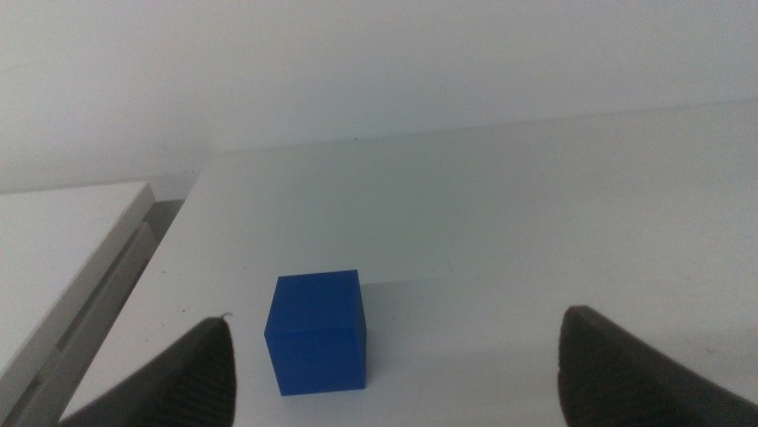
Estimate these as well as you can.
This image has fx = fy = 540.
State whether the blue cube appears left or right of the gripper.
I'm going with left.
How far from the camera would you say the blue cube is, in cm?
Its depth is about 28.6 cm.
